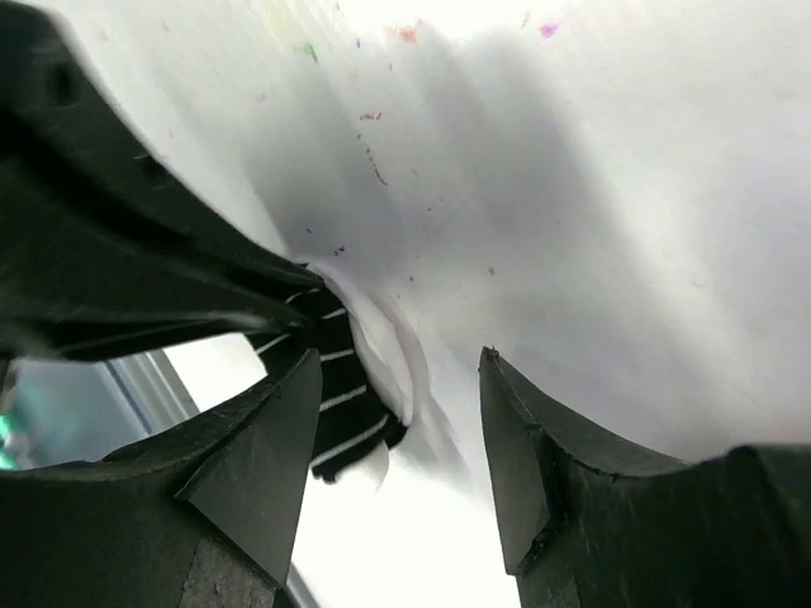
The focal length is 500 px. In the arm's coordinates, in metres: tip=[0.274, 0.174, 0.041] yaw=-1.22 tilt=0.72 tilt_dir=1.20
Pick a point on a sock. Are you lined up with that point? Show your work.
Sock: at (332, 380)
Going straight down, the gripper lands at: (452, 322)
Error right in the image ≈ -0.033 m
Error up in the image ≈ -0.020 m
Image right, in the arm's axes = (cos(yaw), sin(yaw)) = (cos(-1.22), sin(-1.22)) = (0.344, -0.939)
Image up, in the arm's axes = (-sin(yaw), cos(yaw)) = (0.939, 0.344)
Move = error right · image right + error up · image up = -0.033 · (0.344, -0.939) + (-0.020) · (0.939, 0.344) = (-0.030, 0.024) m
Goal = tip + move = (0.274, 0.174) + (-0.030, 0.024) = (0.244, 0.198) m
Length of the move = √((-0.030)² + 0.024²) = 0.038 m
Lined up (within 0.02 m)? 0.038 ≥ 0.02, so no
